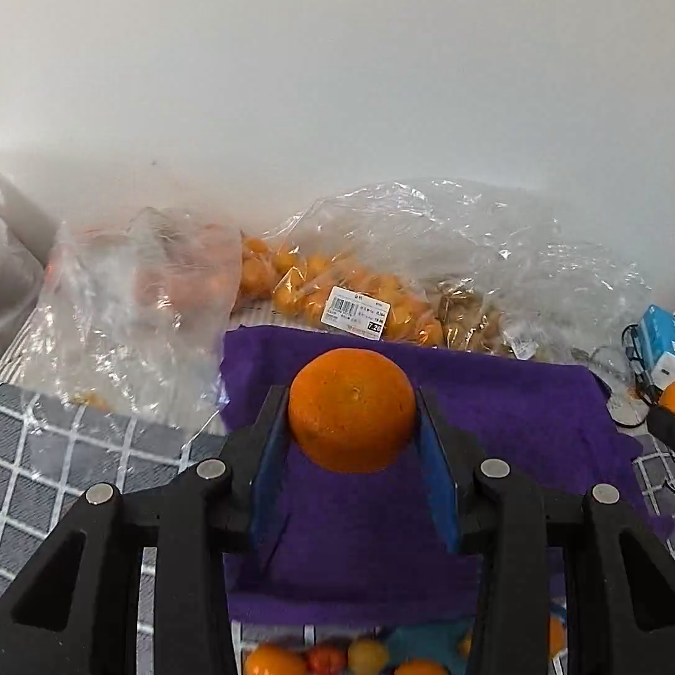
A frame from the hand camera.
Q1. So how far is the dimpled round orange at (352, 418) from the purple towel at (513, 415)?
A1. ~11 inches

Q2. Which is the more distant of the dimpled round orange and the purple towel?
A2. The purple towel sits farther back.

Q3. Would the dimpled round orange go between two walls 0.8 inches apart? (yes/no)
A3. no

